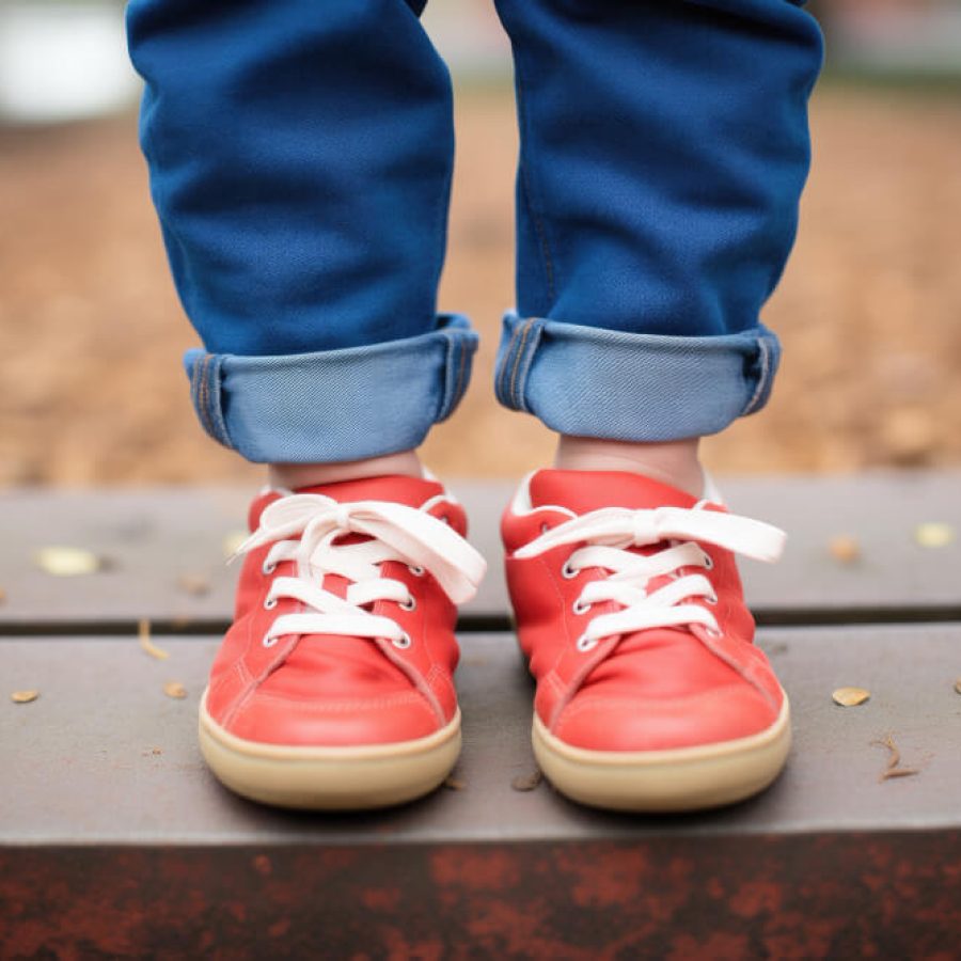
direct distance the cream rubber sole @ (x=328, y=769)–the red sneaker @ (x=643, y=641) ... 8.8 cm
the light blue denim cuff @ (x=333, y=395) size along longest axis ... 7.7 cm
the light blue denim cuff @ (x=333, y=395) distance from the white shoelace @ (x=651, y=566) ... 10.1 cm
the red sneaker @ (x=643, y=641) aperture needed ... 7.2 cm
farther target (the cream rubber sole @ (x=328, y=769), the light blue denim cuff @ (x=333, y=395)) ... the light blue denim cuff
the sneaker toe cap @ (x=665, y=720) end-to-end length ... 5.6 cm
